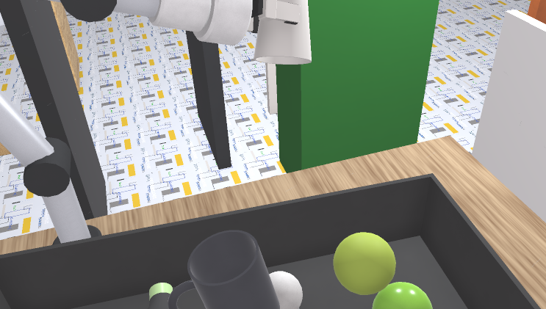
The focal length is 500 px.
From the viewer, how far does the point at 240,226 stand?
2.227ft

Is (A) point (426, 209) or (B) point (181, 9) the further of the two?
(A) point (426, 209)

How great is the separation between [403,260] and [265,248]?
0.666 feet

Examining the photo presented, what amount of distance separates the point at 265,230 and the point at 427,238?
0.814ft

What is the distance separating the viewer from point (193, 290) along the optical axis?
0.712 metres

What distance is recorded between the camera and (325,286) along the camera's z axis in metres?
0.708

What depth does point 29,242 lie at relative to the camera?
31.62 inches

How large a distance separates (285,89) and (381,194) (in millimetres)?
1072

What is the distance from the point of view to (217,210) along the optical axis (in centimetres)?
84.6

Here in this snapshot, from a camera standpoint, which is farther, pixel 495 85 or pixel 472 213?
pixel 495 85

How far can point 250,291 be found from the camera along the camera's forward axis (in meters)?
0.529

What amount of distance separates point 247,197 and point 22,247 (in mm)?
365

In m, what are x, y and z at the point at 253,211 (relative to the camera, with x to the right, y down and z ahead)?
(-0.025, 0.076, 0.669)

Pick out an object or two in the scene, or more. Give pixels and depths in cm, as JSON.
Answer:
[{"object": "mug", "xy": [235, 293], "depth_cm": 52.1}, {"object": "cup", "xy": [281, 32], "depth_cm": 61.7}]

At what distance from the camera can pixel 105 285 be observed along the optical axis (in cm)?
68.4

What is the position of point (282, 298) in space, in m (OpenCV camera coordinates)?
(0.011, 0.174, 0.611)

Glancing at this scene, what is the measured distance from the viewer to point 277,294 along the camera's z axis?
2.009 ft

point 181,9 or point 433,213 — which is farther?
point 433,213
